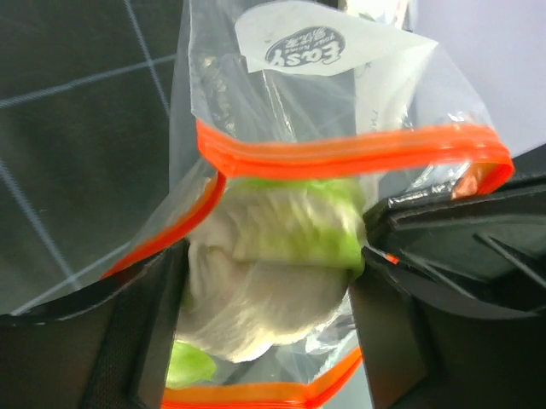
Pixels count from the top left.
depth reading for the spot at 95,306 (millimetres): 74
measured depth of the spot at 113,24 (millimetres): 211
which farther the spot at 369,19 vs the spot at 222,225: spot at 369,19
